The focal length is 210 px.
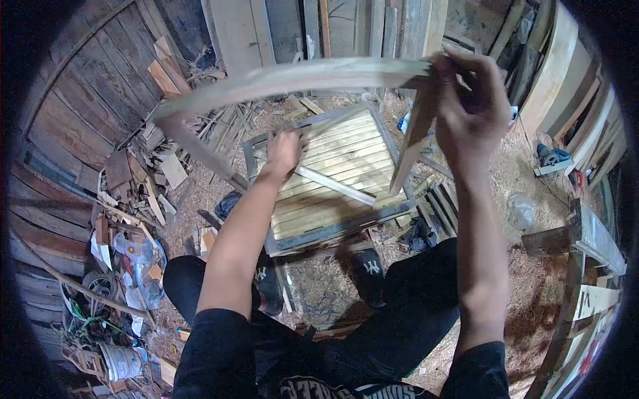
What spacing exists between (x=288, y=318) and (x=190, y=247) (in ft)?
2.04

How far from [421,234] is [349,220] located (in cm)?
39.4

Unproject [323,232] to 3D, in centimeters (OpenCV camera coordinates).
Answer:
(0.1, 6.4, 48.7)

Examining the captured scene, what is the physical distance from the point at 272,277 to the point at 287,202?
0.39m

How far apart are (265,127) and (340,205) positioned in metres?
0.74

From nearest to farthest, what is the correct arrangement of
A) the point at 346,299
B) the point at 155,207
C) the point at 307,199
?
the point at 307,199
the point at 346,299
the point at 155,207

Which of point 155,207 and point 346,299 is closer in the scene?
point 346,299

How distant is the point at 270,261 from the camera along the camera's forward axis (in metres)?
0.76

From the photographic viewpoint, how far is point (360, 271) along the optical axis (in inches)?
28.85

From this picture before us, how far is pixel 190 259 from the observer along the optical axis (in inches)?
15.47

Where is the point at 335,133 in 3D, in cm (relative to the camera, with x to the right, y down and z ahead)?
(3.6, -19.9, 53.8)

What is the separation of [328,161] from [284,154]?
132mm

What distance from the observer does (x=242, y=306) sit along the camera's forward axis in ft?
0.80

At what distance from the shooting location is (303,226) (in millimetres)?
495

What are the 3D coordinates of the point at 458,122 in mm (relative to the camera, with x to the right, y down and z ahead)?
(119, -73, 140)

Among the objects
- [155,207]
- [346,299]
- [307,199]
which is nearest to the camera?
[307,199]

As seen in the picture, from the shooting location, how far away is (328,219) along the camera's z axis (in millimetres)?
495

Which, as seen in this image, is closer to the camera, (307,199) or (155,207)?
(307,199)

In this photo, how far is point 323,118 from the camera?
54.6 cm

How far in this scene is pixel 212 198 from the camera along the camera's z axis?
942 mm

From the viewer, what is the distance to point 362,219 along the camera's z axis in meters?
0.49

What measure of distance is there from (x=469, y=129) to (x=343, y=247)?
2.239 ft
